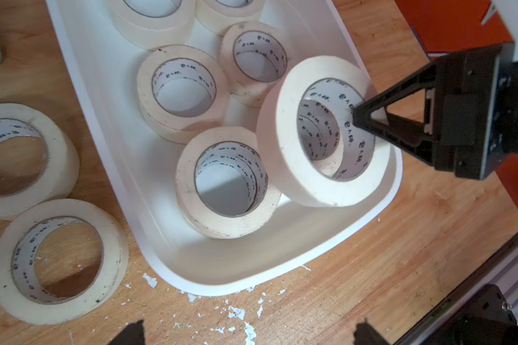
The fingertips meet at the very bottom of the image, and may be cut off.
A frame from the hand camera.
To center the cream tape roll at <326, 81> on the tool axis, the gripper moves 0.074 m to the right and 0.072 m up.
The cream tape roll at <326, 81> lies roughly 0.206 m from the fingertips.
